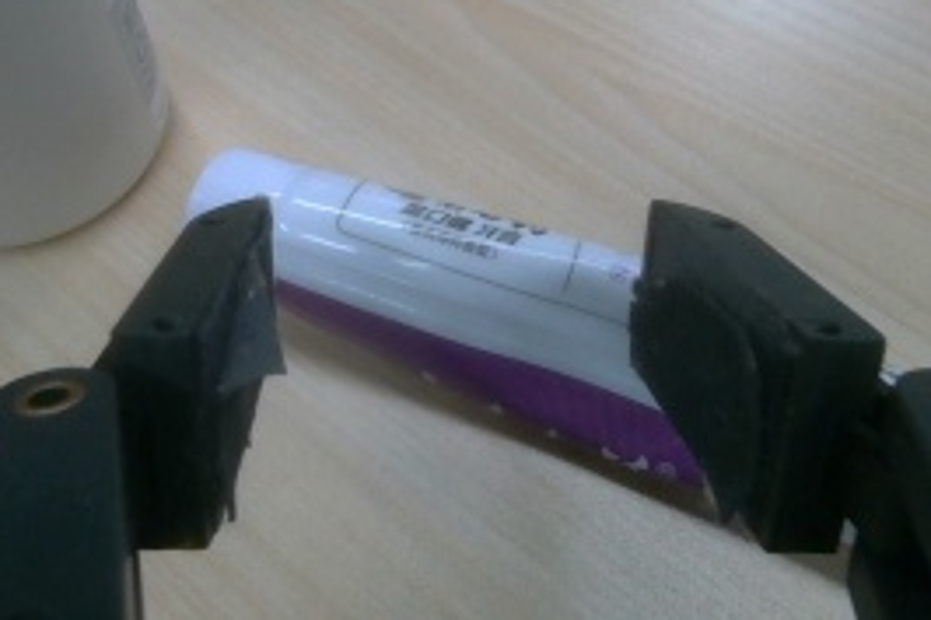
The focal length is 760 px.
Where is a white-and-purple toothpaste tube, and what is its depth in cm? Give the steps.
Pixel: (484, 299)
Edges: (430, 373), (498, 220)
Size in the image = sqrt((498 - 430)**2 + (373 - 220)**2) = 167 px
True size ~ 3.3 cm
Depth = focal length * true size / size in the image = 760 * 3.3 / 167 = 15.0 cm
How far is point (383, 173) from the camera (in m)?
0.186
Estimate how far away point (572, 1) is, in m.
0.215
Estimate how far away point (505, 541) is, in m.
0.143
